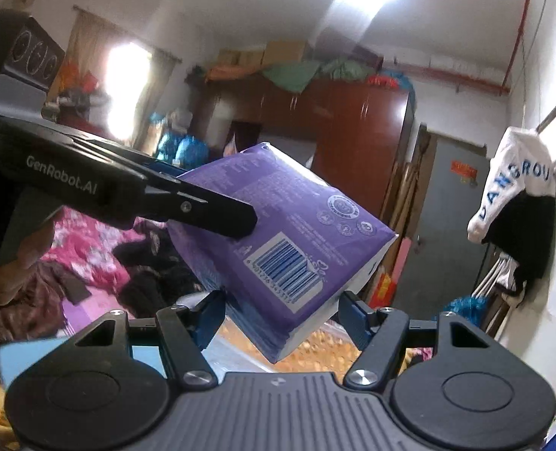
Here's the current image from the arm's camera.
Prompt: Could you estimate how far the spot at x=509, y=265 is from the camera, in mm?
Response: 1009 millimetres

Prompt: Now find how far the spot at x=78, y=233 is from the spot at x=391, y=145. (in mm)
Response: 2325 millimetres

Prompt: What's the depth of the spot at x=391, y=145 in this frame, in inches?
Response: 85.6 inches

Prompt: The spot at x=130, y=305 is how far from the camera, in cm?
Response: 96.5 centimetres

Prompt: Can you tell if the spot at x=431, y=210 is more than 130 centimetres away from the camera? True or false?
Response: true

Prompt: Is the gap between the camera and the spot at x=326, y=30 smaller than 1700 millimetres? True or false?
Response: false

